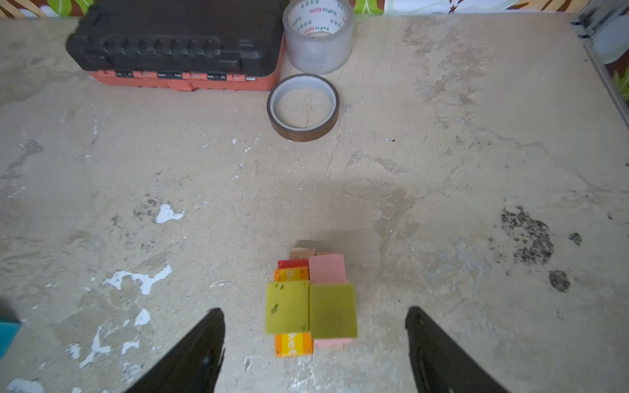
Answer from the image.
the orange block at 293,343 is the destination; in depth from the camera, the brown tape roll at 303,107 goes closer
toward the pink block at 327,269, the camera-relative depth direction for the brown tape roll at 303,107: closer
To line up with the orange block at 293,343, the gripper should sidestep left.
Direction to move the gripper sideways, toward the pink block at 327,269: right.
In this shot, the vertical image direction of the brown tape roll at 303,107 with respect to the pink block at 327,269 is up.
